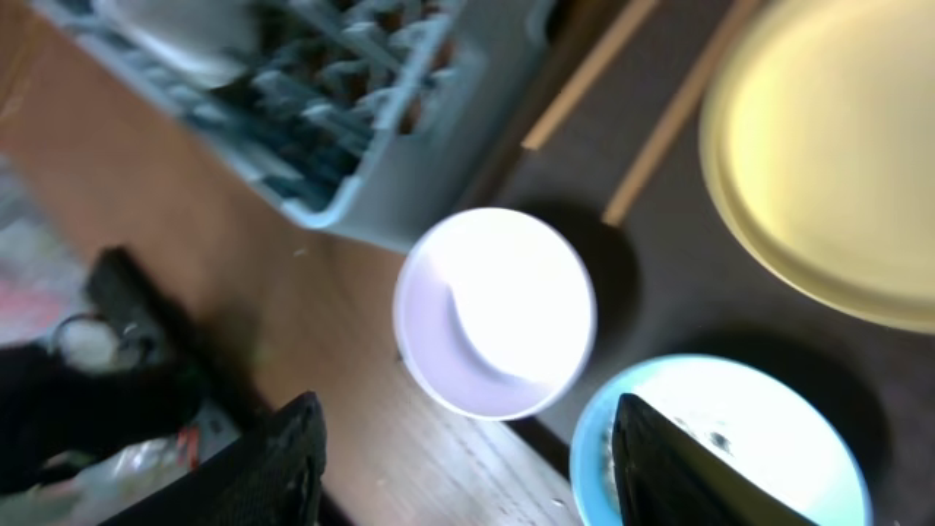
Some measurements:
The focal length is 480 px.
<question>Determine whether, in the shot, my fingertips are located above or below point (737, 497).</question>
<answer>The fingertips appear above point (737, 497) in the shot.</answer>
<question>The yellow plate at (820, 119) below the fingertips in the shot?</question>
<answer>No.</answer>
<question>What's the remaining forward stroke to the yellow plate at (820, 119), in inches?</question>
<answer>Around 7.2 in to go.</answer>
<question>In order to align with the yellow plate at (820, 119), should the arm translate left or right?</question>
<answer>Right!</answer>
